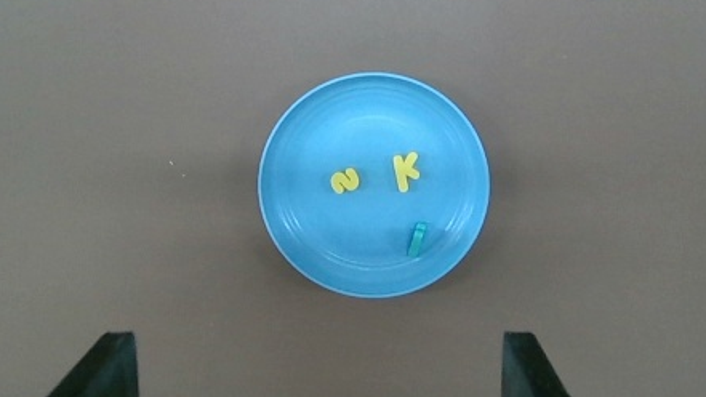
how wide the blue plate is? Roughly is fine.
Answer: About 197 mm, judging by the image.
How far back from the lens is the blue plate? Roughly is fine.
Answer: Its depth is about 559 mm.
